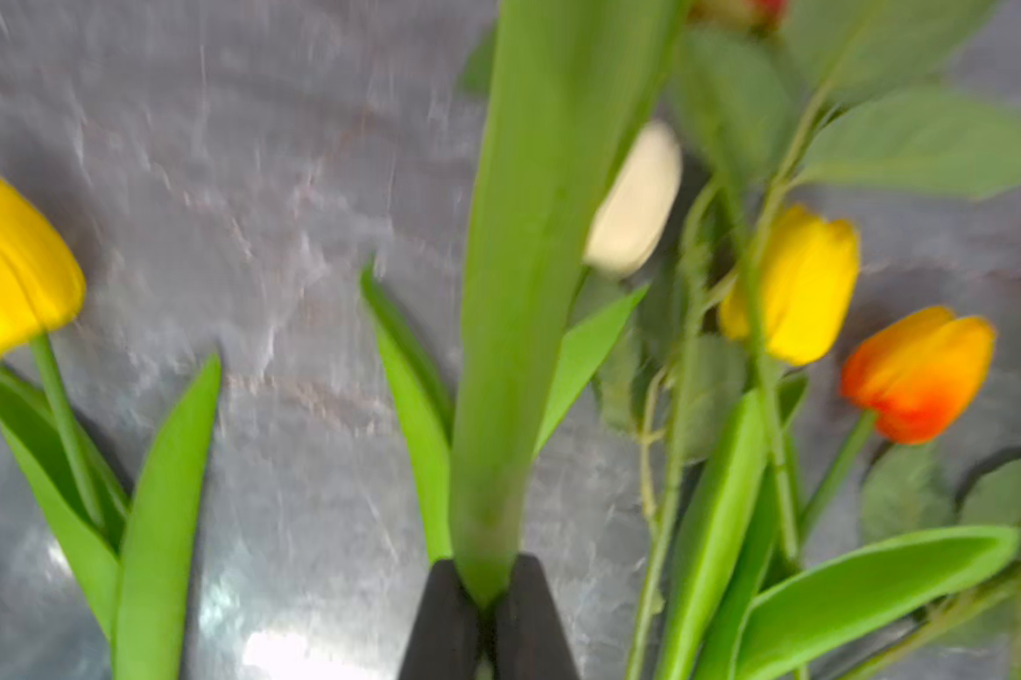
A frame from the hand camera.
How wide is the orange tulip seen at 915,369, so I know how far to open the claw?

~4.1 centimetres

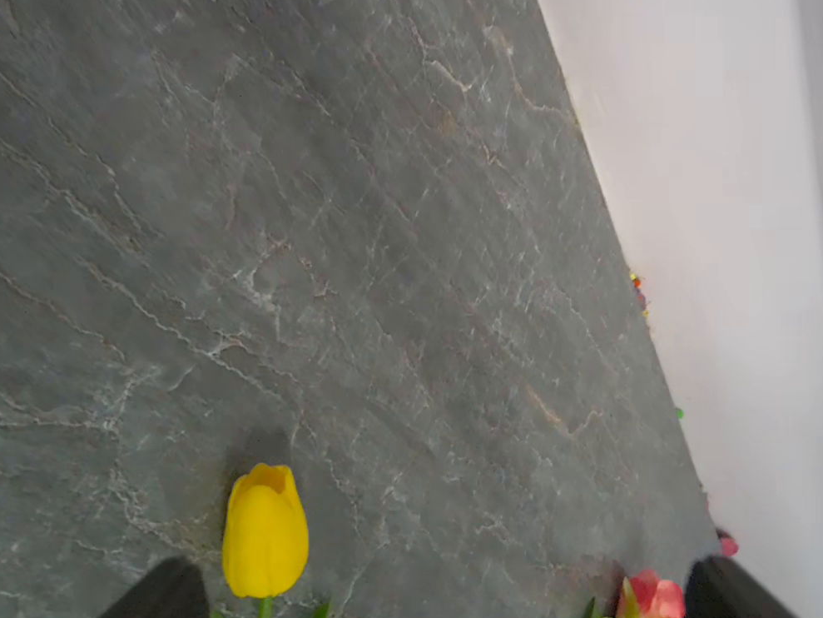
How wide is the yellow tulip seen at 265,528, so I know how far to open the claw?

~3.2 centimetres

